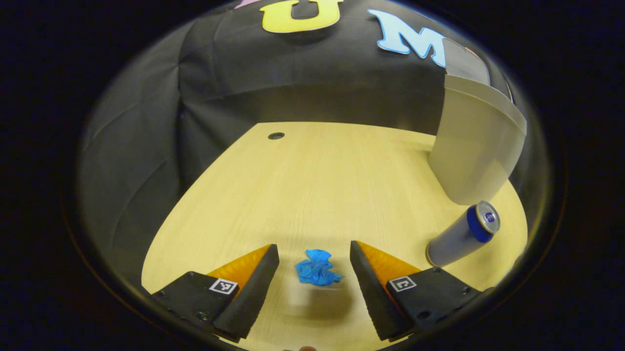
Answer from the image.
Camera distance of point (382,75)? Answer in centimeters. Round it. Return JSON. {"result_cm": 42}
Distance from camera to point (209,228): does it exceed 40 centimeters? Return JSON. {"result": false}
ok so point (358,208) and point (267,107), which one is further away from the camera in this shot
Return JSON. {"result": "point (267,107)"}
